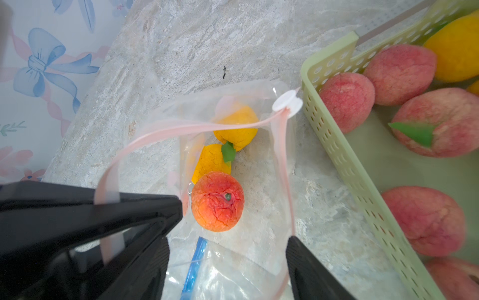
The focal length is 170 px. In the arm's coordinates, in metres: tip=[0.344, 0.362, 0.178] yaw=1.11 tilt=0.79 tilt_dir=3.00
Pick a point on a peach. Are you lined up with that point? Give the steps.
Peach: pixel (217, 201)
Spot straight below the gripper: (262, 218)
Error right in the image ≈ -0.036 m
Error up in the image ≈ 0.022 m
Image right, in the arm's axes = (cos(yaw), sin(yaw)) = (cos(1.11), sin(1.11)) = (0.445, 0.896)
Image up, in the arm's axes = (-sin(yaw), cos(yaw)) = (-0.896, 0.445)
Move = error right * image right + error up * image up = -0.036 * (0.445, 0.896) + 0.022 * (-0.896, 0.445) = (-0.036, -0.022) m
Target = tip + move = (0.344, 0.362) + (-0.036, -0.022) = (0.308, 0.340) m
Distance to move = sqrt((-0.036)^2 + (-0.022)^2) = 0.042 m
Lined up (within 0.02 m)? 0.042 >= 0.02, so no
